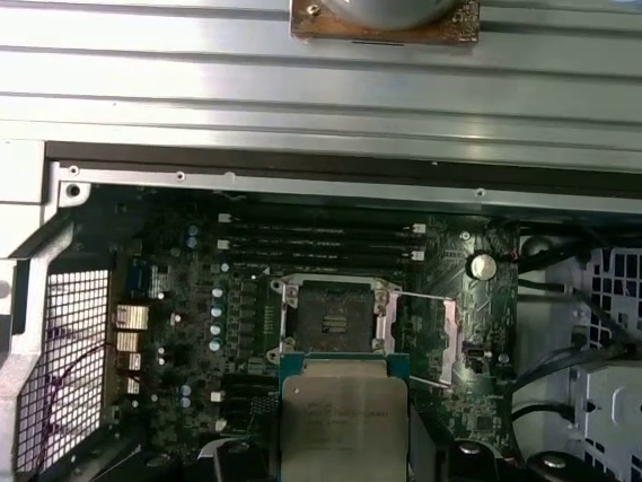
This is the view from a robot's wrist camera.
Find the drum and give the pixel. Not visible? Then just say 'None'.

None

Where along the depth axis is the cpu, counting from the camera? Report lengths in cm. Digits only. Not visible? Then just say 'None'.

15.0

